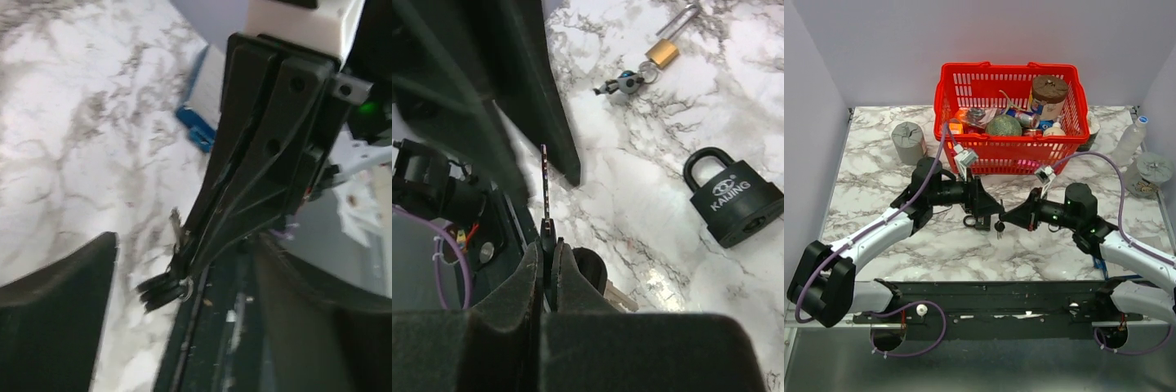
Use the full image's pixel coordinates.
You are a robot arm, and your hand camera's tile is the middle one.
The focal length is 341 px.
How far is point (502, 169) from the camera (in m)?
0.110
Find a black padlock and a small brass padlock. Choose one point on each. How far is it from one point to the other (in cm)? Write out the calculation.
Black padlock: pixel (733, 201), depth ≈ 25.3 cm
Small brass padlock: pixel (661, 51), depth ≈ 37.9 cm
Offset across the image ≈ 17.1 cm
Depth offset = 37.9 - 25.3 = 12.6 cm
Straight-line distance = √(offset across the image² + depth offset²) = √(17.1² + 12.6²) = 21.2 cm
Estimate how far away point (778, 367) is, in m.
0.223
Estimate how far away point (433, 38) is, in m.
0.105
